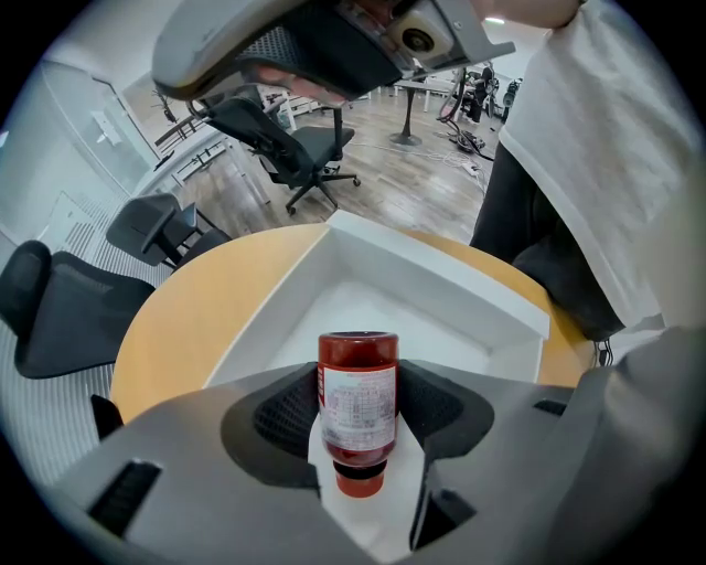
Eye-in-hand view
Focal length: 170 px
The z-distance from the camera to the small red bottle located at [356, 419] is 65 mm.
Measured from the camera, the closer of the spot at pixel [441, 247] and the white box located at [441, 269] is the white box located at [441, 269].
The actual distance between the white box located at [441, 269] and the small red bottle located at [356, 419] is close to 89 mm.
